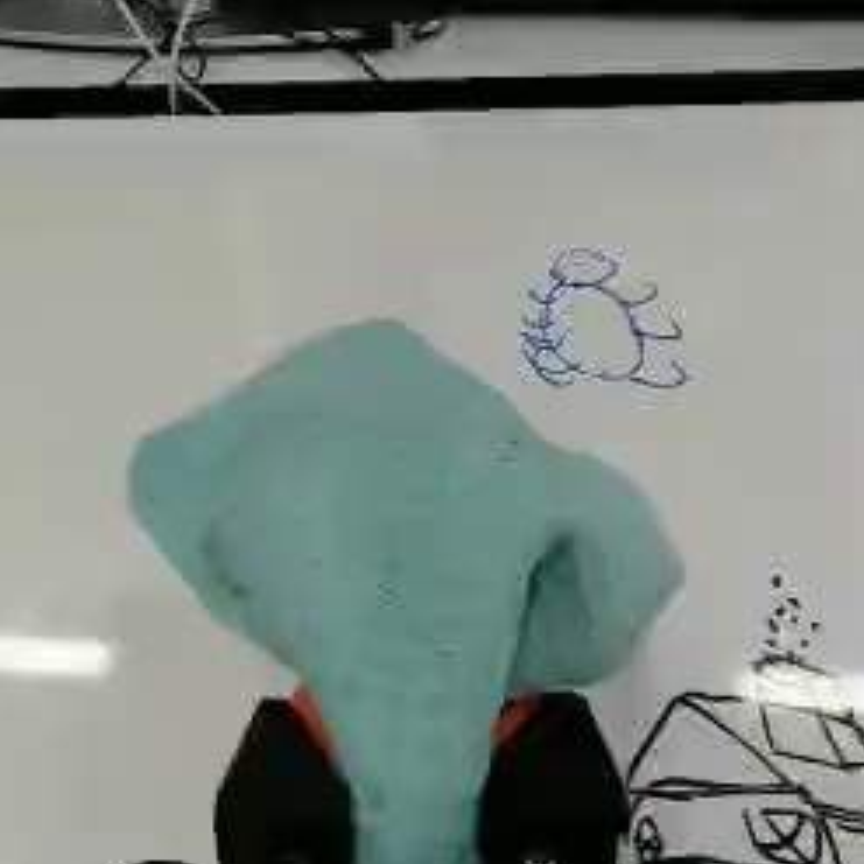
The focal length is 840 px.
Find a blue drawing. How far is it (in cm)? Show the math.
Location: (582, 330)
Endpoints: (529, 318), (669, 318)
Size in pixels = 669 - 529 = 140 px
Actual size ≈ 6.6 cm
Distance = focal length × actual size / size in pixels = 840 × 6.6 / 140 = 39.6 cm
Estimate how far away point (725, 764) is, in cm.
27.8
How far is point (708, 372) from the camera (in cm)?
37.7
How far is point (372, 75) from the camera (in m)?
0.517
